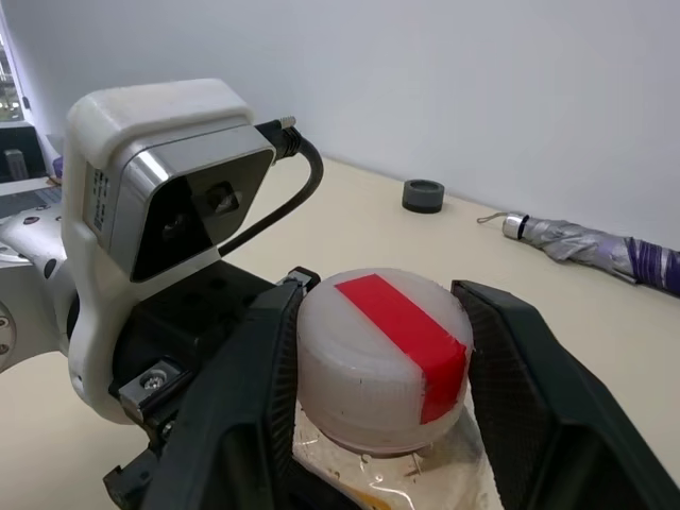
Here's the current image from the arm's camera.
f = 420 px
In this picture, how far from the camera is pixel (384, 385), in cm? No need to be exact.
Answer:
8 centimeters
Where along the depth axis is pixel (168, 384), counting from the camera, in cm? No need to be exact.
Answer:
13 centimeters
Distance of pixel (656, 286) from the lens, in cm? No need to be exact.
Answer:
48 centimeters
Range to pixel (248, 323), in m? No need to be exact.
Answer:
0.08 meters
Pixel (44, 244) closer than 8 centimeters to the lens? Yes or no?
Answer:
No
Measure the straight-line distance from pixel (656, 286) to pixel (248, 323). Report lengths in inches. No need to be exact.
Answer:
22 inches
